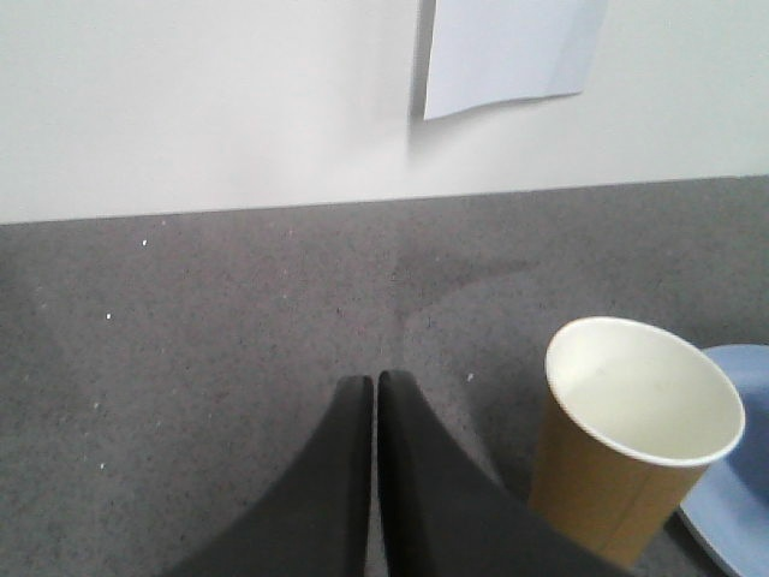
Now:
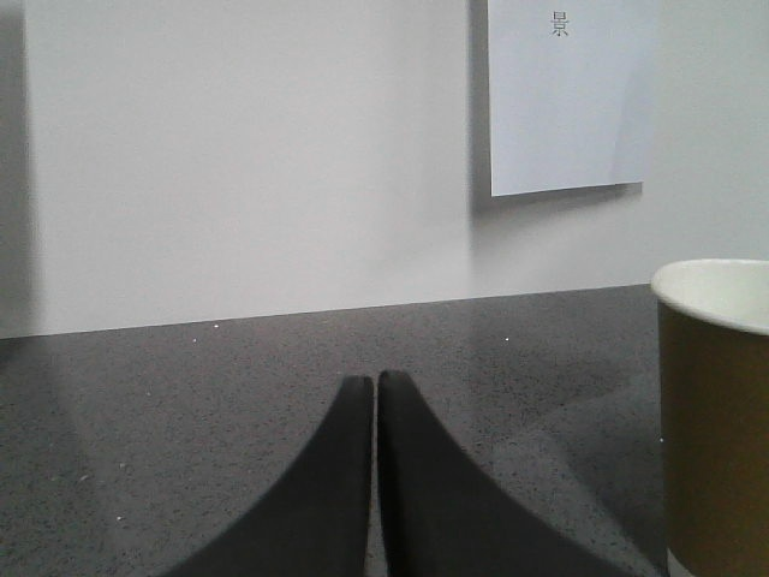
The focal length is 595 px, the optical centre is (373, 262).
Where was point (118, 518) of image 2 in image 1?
[101, 465]
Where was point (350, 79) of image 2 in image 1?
out of view
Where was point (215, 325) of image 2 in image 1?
[162, 221]
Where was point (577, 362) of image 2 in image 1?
[494, 291]
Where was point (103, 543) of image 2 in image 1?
[93, 491]
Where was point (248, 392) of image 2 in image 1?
[201, 318]
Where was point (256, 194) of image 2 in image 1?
[198, 94]
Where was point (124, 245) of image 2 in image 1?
[60, 142]
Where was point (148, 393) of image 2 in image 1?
[107, 314]
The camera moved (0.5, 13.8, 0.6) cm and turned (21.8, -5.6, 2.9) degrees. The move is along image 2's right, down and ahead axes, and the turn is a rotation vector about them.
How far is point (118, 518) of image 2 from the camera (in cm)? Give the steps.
Same point in image 1: (101, 465)
Lens distortion: small
Without the rotation = (101, 465) rotated by (-21.8, 5.6, -2.9) degrees = (132, 771)
Shift in y = 771 - 518 = 253 px
Pixels from centre = 771 - 262 = 509 px
Depth = (focal length · move down - pixels from centre · move ahead) / shift = (595 · 13.8 - 509 · 0.6) / 253 = (8211 - 305.4) / 253 = 7905.6 / 253 = 31.2 cm
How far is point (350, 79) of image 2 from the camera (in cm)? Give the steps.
Same point in image 1: out of view, so can't triangulate
Depth by eye ≈ 56.9 cm
